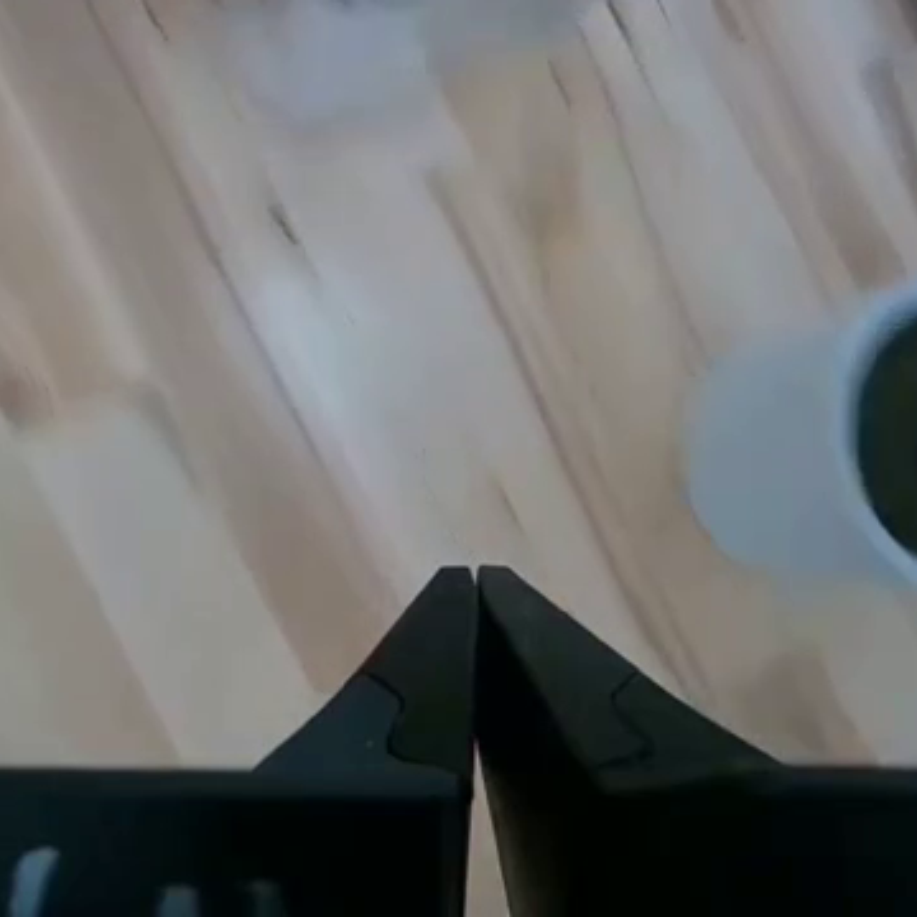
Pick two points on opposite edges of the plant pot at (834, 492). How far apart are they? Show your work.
Actual size ~ 8.0 cm
Opposite edges: (863, 312), (863, 576)
Size in the image = 576 - 312 = 264 px
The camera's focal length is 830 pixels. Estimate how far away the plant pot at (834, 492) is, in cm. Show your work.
Distance from the camera = focal length * actual size / size in the image = 830 * 8.0 / 264 = 25.2 cm
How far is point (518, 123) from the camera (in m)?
0.297
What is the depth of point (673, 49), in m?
0.318
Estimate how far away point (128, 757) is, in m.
0.246
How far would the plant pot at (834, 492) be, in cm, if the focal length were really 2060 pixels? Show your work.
Distance from the camera = focal length * actual size / size in the image = 2060 * 8.0 / 264 = 62.4 cm
